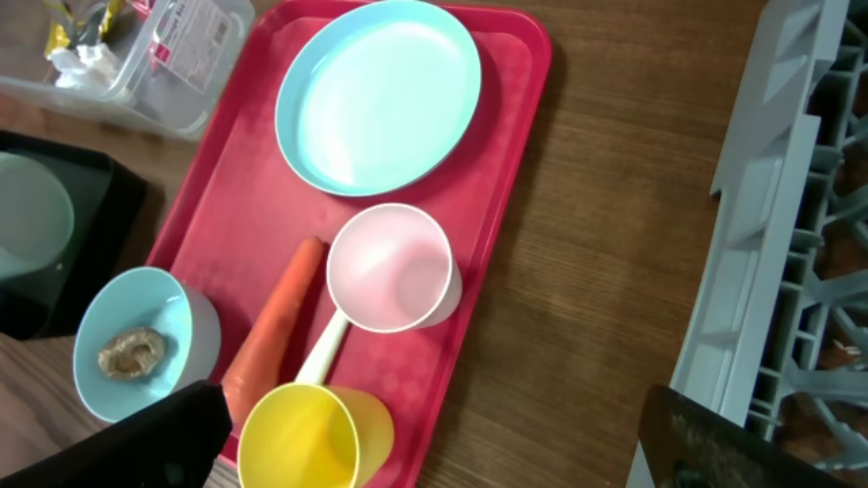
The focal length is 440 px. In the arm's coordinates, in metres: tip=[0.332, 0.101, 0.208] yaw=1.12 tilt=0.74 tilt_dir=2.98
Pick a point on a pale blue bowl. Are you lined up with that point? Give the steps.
Pale blue bowl: at (143, 298)
Spot straight below the gripper: (511, 380)
Gap right in the image ≈ -0.315 m
Gap up in the image ≈ 0.062 m
Image right, in the arm's axes = (cos(yaw), sin(yaw)) = (cos(1.12), sin(1.12)) = (0.436, 0.900)
Image up, in the arm's axes = (-sin(yaw), cos(yaw)) = (-0.900, 0.436)
Move = gap right × image right + gap up × image up = -0.315 × (0.436, 0.900) + 0.062 × (-0.900, 0.436) = (-0.193, -0.256) m
New position = tip + move = (0.332, 0.101) + (-0.193, -0.256) = (0.139, -0.155) m
Length of the move = √((-0.193)² + (-0.256)²) = 0.321 m
Lined up (within 0.02 m)? 0.321 ≥ 0.02, so no
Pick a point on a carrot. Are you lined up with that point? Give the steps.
Carrot: at (254, 368)
Spot straight below the gripper: (511, 380)
Gap right in the image ≈ -0.186 m
Gap up in the image ≈ 0.006 m
Image right, in the arm's axes = (cos(yaw), sin(yaw)) = (cos(1.12), sin(1.12)) = (0.436, 0.900)
Image up, in the arm's axes = (-sin(yaw), cos(yaw)) = (-0.900, 0.436)
Move = gap right × image right + gap up × image up = -0.186 × (0.436, 0.900) + 0.006 × (-0.900, 0.436) = (-0.086, -0.165) m
New position = tip + move = (0.332, 0.101) + (-0.086, -0.165) = (0.246, -0.064) m
Length of the move = √((-0.086)² + (-0.165)²) = 0.186 m
Lined up (within 0.02 m)? 0.186 ≥ 0.02, so no
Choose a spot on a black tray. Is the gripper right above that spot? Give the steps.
Black tray: at (110, 204)
Spot straight below the gripper: (511, 380)
Gap right in the image ≈ -0.362 m
Gap up in the image ≈ 0.151 m
Image right, in the arm's axes = (cos(yaw), sin(yaw)) = (cos(1.12), sin(1.12)) = (0.436, 0.900)
Image up, in the arm's axes = (-sin(yaw), cos(yaw)) = (-0.900, 0.436)
Move = gap right × image right + gap up × image up = -0.362 × (0.436, 0.900) + 0.151 × (-0.900, 0.436) = (-0.294, -0.260) m
New position = tip + move = (0.332, 0.101) + (-0.294, -0.260) = (0.038, -0.159) m
Length of the move = √((-0.294)² + (-0.260)²) = 0.392 m
Lined up (within 0.02 m)? 0.392 ≥ 0.02, so no
